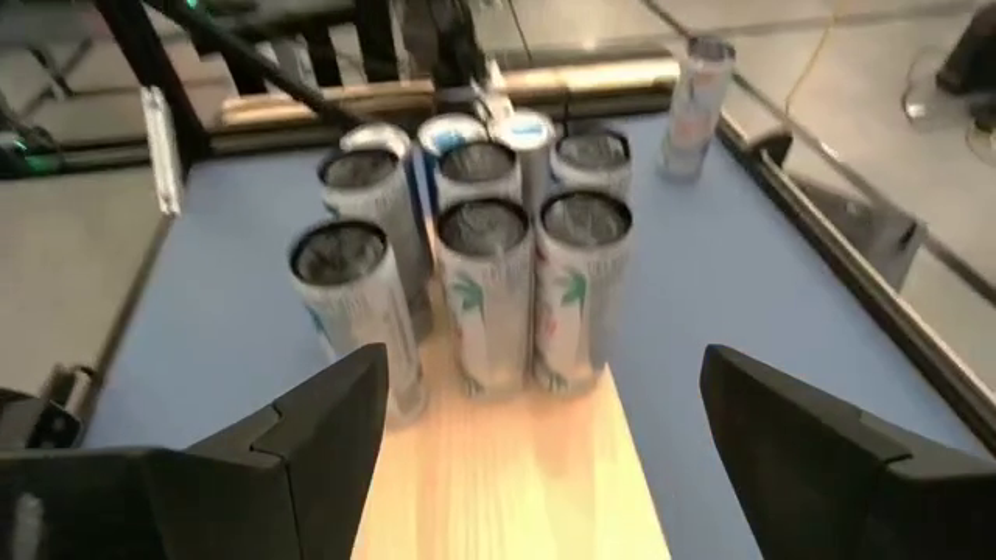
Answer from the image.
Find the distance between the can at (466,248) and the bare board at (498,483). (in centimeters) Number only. 17.2
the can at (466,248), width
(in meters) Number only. 0.051
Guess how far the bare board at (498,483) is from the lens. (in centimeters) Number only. 34.8
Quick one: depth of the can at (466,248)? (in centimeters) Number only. 28.1
